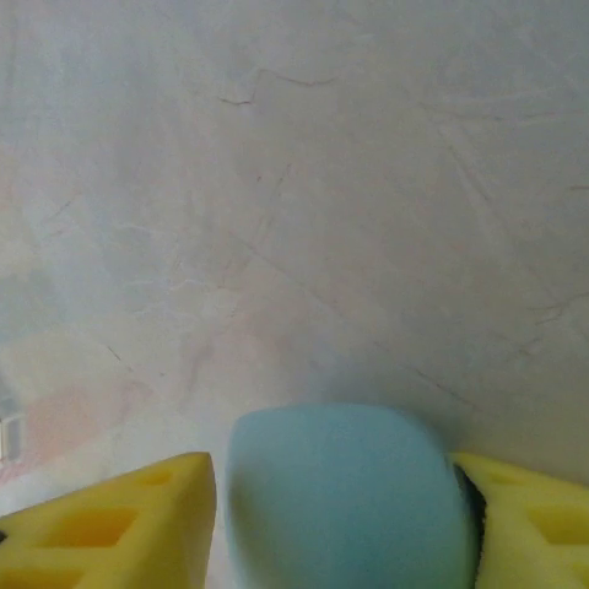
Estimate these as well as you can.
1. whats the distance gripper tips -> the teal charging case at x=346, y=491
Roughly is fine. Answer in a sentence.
That's about 19 millimeters.
